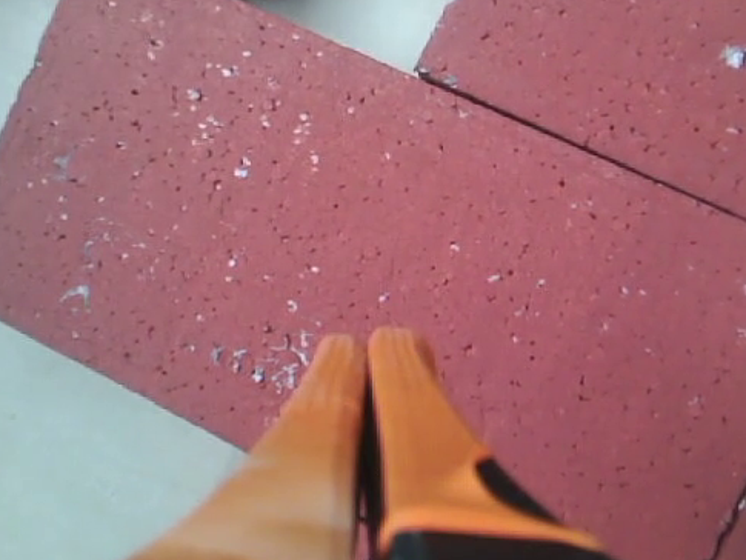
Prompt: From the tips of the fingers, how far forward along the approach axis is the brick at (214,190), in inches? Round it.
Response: 4 in ahead.

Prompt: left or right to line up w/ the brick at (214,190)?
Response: Left!

